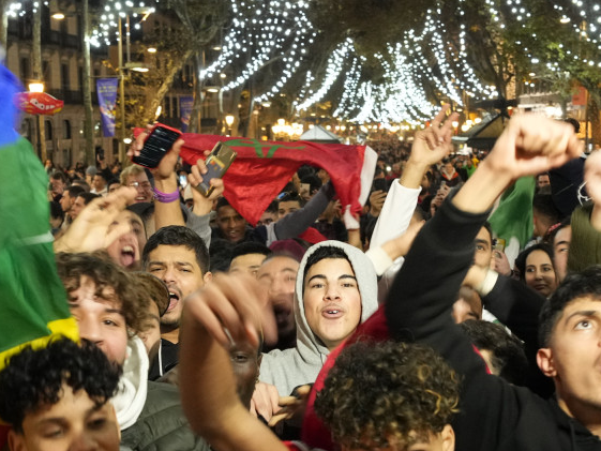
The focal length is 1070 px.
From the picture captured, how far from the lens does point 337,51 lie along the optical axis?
7013 cm

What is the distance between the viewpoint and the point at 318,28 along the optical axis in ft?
153

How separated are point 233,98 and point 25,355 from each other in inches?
1888

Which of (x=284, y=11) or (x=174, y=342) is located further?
(x=284, y=11)

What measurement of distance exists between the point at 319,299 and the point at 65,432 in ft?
5.80

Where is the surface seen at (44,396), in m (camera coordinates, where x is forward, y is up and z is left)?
(2.68, -0.42, 0.62)

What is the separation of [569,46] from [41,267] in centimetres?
2873

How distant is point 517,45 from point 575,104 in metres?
19.8

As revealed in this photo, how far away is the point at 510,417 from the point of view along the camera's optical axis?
2.76m

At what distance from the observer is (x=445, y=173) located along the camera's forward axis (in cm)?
1948

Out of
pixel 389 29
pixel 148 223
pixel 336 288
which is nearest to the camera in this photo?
pixel 336 288

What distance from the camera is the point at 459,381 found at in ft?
8.75

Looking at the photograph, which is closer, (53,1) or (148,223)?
(148,223)

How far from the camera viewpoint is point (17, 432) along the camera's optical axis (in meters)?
2.75

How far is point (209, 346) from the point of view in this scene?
237 centimetres

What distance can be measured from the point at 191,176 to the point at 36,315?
432 cm

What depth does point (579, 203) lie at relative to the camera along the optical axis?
693cm

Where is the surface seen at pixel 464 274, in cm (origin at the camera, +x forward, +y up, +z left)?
(270, -13, -42)

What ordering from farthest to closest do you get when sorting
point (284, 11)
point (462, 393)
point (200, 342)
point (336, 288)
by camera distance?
point (284, 11)
point (336, 288)
point (462, 393)
point (200, 342)

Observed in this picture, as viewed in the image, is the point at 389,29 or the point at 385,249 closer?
the point at 385,249

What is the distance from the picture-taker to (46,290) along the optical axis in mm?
3093

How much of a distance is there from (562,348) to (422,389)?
59 cm

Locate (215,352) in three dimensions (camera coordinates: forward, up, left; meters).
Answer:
(2.39, -0.28, 0.19)
